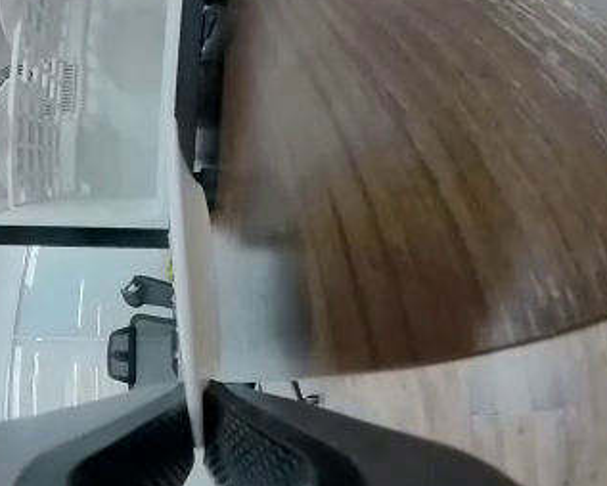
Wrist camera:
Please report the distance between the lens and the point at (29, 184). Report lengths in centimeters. Approx. 24.2 cm
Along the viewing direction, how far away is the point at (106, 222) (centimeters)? Approx. 23.0 cm
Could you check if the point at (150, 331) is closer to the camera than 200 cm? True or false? True
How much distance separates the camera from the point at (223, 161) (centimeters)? Approx. 26.0 cm
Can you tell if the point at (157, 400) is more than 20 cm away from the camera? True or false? False
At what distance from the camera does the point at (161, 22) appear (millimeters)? Approx. 353 mm
